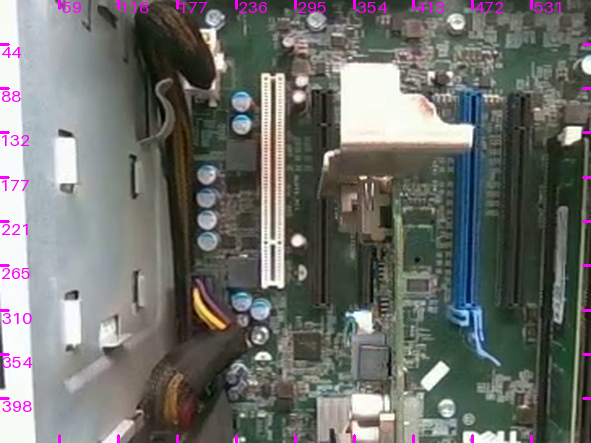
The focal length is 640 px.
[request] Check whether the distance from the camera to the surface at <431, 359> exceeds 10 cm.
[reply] Yep.
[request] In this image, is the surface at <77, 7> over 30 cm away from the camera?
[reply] Nope.
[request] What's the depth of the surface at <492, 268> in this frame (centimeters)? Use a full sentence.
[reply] The depth at the surface at <492, 268> is 27.1 cm.
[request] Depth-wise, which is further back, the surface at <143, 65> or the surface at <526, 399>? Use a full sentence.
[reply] From the camera's viewpoint, the farther of the surface at <143, 65> and the surface at <526, 399> is the surface at <526, 399>.
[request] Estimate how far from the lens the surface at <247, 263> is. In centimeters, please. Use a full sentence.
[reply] From the lens, the surface at <247, 263> is about 26.8 cm away.
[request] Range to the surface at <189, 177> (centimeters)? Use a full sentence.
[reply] The distance between the lens and the surface at <189, 177> is 26.2 cm.
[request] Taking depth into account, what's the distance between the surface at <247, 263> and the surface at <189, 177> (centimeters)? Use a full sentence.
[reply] The estimated distance from the surface at <189, 177> to the surface at <247, 263> is 4.2 cm.
